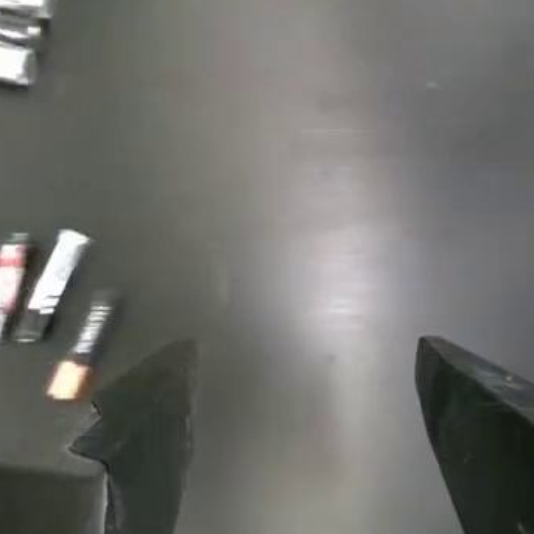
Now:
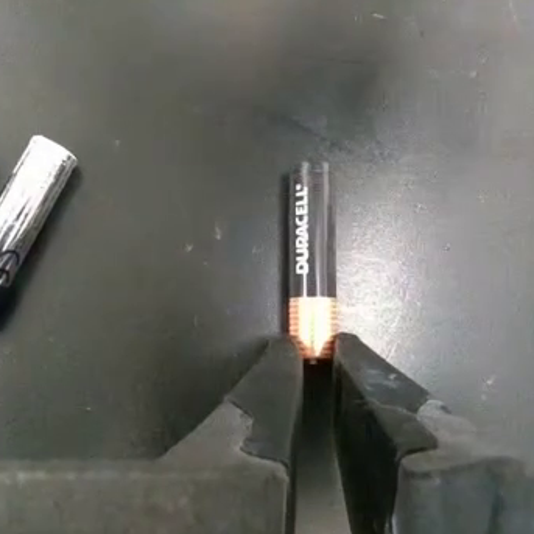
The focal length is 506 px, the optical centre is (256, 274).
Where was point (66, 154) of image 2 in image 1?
[84, 239]
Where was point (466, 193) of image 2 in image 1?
[317, 249]
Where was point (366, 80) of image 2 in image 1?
[257, 182]
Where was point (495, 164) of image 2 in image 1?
[336, 230]
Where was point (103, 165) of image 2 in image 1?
[102, 241]
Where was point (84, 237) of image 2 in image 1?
[94, 284]
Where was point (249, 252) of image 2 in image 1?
[189, 289]
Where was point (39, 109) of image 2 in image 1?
[64, 210]
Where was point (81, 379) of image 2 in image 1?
[96, 364]
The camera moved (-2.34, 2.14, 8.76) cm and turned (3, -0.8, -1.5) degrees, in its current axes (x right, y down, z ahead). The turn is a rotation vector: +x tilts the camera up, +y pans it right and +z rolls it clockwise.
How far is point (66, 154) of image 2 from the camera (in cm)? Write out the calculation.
Same point in image 1: (84, 239)
Lens distortion: small
With the camera's turn undone = (84, 239) rotated by (-3, 0.8, 1.5) degrees = (93, 261)
Disparity in y = 261 - 154 = 107 px
Pixels from centre = 261 - 274 = -13 px
Depth = (focal length × move down - pixels from centre × move ahead) / disparity = (506 × 2.14 - (-13) × 8.76) / 107 = (1082.84 - (-113.88)) / 107 = 1196.72 / 107 = 11.2 cm
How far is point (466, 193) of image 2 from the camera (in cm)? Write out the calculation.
Same point in image 1: (317, 249)
Lens distortion: small
With the camera's turn undone = (317, 249) rotated by (-3, 0.8, 1.5) degrees = (324, 277)
Disparity in x = 324 - 466 = -142 px
Pixels from centre = 324 - 256 = 68 px
Depth = (focal length × move right - pixels from centre × move ahead) / disparity = (506 × (-2.34) - 68 × 8.76) / (-142) = (-1184.04 - 595.68) / (-142) = -1779.72 / (-142) = 12.5 cm
